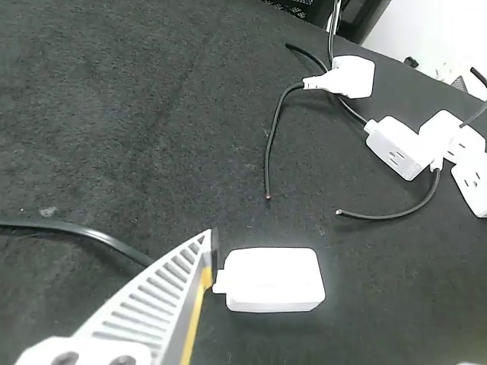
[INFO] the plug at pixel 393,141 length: 6 cm.
